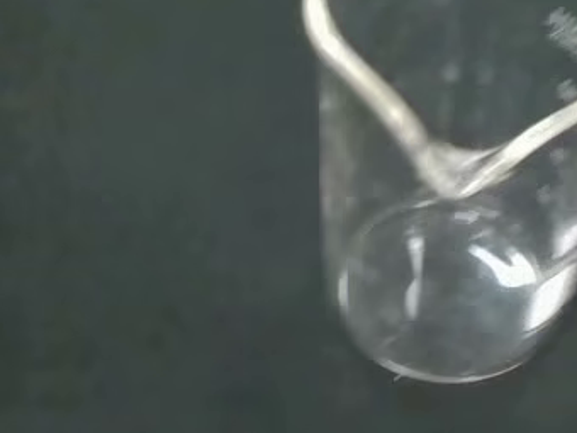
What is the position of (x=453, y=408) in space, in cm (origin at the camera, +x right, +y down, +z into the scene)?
(4.1, 4.7, 25.1)

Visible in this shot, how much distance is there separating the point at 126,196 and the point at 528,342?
0.389 feet

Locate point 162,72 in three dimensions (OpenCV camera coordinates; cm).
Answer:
(-3.9, -4.4, 32.4)

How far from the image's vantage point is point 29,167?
30.2 centimetres

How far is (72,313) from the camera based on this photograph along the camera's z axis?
0.888ft

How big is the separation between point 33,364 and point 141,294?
33 millimetres

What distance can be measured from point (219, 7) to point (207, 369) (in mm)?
134

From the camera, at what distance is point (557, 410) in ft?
0.821

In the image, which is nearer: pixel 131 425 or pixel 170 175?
pixel 131 425

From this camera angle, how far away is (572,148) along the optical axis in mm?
206

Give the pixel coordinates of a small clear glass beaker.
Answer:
(479,133)

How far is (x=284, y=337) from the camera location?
265mm

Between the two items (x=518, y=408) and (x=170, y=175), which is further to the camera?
(x=170, y=175)

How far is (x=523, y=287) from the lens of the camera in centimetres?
23.7

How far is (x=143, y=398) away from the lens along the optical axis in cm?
25.5

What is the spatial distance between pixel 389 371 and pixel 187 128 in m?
0.100

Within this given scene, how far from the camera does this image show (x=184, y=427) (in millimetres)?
250
